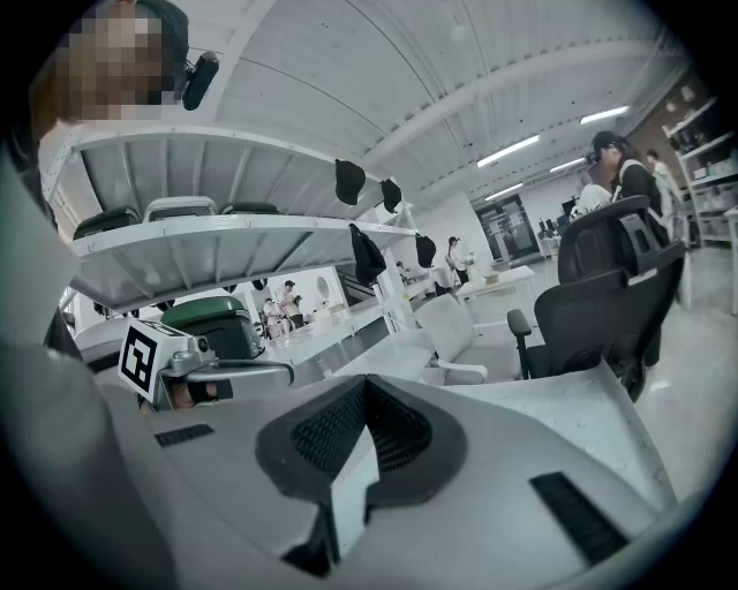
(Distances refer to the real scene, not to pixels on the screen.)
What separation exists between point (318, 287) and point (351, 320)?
139.14 inches

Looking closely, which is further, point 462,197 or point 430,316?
point 462,197

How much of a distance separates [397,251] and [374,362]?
414.1 centimetres

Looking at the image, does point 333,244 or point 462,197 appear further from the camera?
point 462,197

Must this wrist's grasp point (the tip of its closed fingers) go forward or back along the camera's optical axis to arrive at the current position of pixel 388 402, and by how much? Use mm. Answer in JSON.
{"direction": "back", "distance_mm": 25}

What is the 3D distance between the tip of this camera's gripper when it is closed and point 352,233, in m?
0.721

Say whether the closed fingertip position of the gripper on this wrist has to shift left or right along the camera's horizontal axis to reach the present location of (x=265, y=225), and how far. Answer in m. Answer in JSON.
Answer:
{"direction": "left", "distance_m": 0.323}

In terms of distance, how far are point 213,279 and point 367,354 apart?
118.3 cm

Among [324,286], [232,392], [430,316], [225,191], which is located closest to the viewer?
[232,392]

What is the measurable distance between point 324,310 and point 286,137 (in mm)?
3204

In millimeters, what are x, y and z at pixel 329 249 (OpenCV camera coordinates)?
(-265, -262, 1080)

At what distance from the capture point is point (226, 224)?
1.273 feet

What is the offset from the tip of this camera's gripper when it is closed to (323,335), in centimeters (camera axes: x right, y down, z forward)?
(-14.5, 9.4, 43.2)

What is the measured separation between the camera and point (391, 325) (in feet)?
6.008

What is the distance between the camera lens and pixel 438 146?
2256mm

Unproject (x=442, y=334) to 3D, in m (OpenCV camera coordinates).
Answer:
(0.461, 0.287, 1.057)

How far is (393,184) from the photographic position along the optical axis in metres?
1.097

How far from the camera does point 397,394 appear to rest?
0.080 metres

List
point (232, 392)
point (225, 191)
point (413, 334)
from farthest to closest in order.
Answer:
point (413, 334) > point (225, 191) > point (232, 392)

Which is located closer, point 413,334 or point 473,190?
point 413,334

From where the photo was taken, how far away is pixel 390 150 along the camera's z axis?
75.45 inches

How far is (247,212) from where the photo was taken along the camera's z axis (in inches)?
24.13

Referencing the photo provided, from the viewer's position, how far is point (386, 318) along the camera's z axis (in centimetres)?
184.8

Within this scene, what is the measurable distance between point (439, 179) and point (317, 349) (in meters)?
4.320

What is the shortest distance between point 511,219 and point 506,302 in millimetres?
3177

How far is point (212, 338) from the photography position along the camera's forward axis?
40.0 cm

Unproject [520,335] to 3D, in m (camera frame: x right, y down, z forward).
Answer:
(0.648, 0.197, 0.601)
